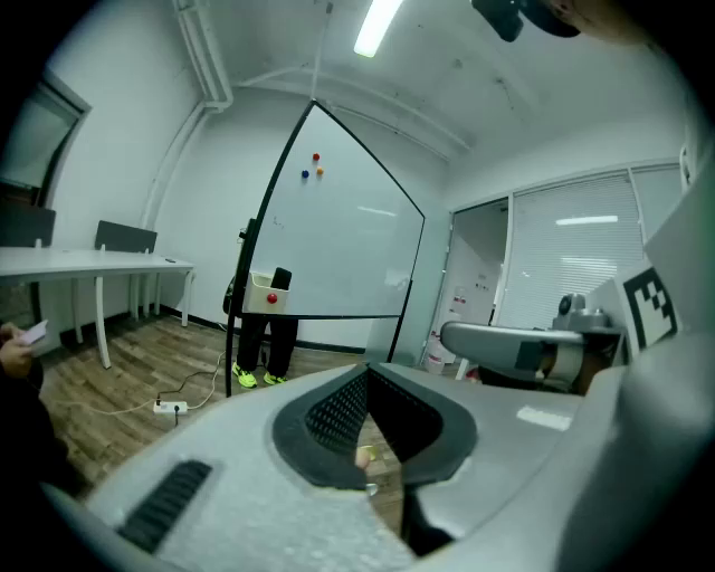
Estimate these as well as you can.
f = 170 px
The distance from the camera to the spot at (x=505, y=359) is 0.08 m.
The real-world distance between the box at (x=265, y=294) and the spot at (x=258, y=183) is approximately 1.93 m.
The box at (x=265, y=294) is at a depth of 0.46 m.
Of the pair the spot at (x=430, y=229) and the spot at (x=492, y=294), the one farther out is the spot at (x=492, y=294).
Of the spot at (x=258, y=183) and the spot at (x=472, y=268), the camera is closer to the spot at (x=258, y=183).
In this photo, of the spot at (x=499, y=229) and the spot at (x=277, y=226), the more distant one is the spot at (x=499, y=229).
